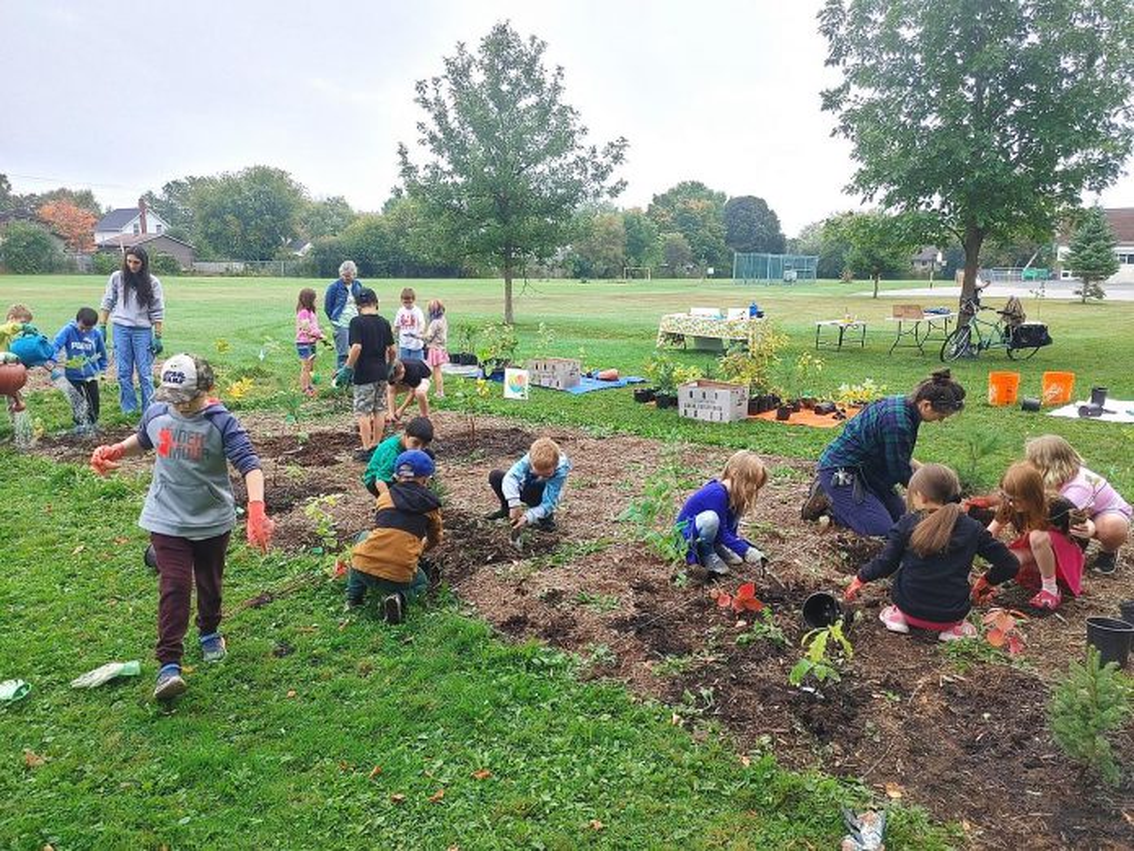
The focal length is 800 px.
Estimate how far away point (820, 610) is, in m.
4.488
